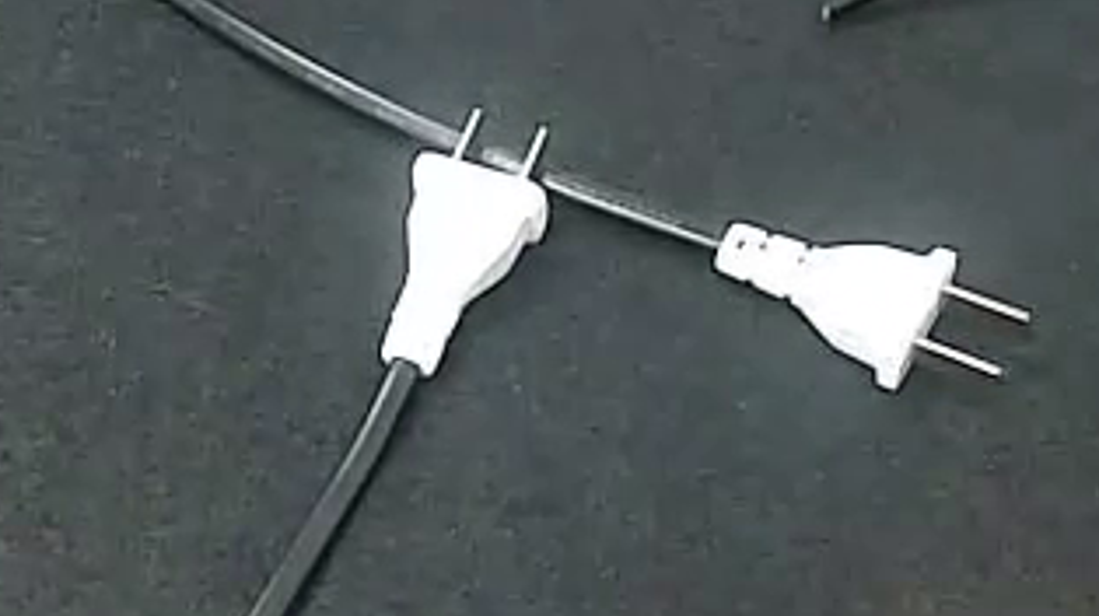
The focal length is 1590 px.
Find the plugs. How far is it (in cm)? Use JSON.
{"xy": [456, 236], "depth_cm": 27.2}
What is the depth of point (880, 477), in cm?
26.0
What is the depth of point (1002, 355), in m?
0.275
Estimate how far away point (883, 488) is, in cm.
25.9
